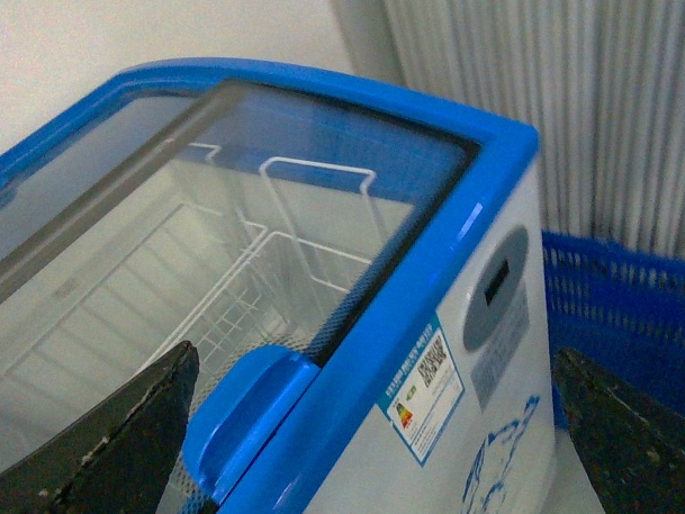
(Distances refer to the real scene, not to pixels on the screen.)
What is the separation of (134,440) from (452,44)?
0.800 m

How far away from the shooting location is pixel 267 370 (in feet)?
0.718

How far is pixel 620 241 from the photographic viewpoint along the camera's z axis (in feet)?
2.618

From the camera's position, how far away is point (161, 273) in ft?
2.265

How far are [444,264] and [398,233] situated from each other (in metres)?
0.043

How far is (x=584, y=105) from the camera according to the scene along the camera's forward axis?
0.659 meters

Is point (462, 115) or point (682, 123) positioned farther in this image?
point (682, 123)

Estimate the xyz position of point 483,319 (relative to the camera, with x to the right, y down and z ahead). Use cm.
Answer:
(9.8, 4.4, 31.4)

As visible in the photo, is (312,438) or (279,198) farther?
(279,198)

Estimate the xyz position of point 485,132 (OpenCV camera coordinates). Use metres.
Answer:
(0.098, -0.086, 0.310)

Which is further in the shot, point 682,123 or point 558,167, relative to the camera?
point 558,167

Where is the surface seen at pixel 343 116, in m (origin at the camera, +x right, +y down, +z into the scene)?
(0.001, -0.116, 0.375)

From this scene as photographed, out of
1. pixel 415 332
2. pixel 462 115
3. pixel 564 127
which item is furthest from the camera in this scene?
pixel 564 127

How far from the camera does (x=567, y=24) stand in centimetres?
60.1

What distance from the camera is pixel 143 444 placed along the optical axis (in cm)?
7.6

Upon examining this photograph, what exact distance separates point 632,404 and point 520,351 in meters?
0.346

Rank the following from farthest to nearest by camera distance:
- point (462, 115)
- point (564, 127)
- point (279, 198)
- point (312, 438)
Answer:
point (564, 127), point (279, 198), point (462, 115), point (312, 438)

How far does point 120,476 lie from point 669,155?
0.766 meters

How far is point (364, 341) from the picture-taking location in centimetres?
22.9

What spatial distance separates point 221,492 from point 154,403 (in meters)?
0.143

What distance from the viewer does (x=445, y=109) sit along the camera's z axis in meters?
0.330

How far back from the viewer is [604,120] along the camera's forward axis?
25.92 inches

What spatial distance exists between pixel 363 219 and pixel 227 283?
0.211 metres
